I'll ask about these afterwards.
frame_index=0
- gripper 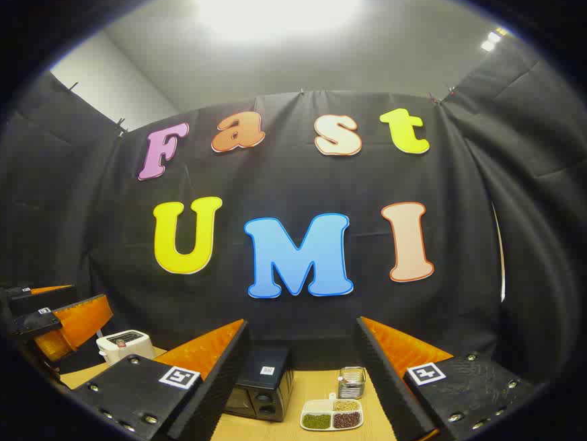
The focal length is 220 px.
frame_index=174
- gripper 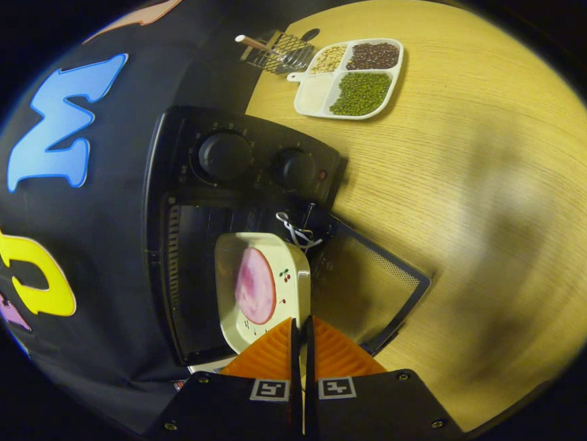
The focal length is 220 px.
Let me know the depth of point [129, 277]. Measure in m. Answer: 0.402 meters
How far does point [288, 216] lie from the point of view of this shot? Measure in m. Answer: 0.209 meters
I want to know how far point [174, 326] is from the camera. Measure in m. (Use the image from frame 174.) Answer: 0.181 meters
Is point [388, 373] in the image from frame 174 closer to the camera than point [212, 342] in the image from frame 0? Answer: yes
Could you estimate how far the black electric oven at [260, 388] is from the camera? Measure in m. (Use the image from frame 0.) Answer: 0.308 meters
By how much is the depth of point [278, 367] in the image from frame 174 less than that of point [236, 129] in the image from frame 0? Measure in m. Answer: 0.748 meters
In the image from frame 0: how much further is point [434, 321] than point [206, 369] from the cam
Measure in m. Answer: 0.482 meters
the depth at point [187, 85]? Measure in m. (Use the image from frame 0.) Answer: 1.654 meters
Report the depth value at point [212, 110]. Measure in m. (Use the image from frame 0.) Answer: 0.896 meters
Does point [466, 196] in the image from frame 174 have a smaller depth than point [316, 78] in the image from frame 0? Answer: yes
